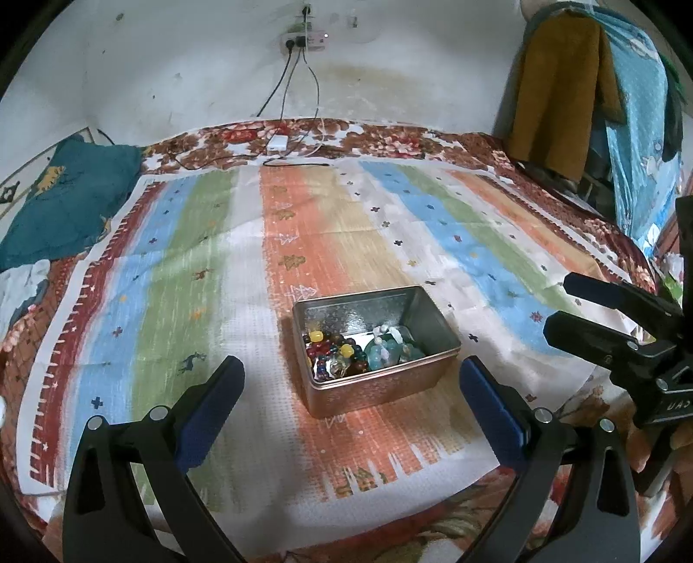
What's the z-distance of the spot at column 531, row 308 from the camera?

Approximately 14.3 inches

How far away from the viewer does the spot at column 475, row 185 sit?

Approximately 32.2 inches

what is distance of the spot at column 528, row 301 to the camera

Approximately 14.8 inches

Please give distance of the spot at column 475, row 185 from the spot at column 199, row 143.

Approximately 40.2 inches

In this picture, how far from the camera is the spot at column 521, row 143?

Approximately 38.9 inches

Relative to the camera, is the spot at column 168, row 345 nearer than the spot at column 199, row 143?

Yep

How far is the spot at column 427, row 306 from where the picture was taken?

Approximately 10.8 inches

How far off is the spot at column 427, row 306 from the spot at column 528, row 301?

Approximately 9.4 inches

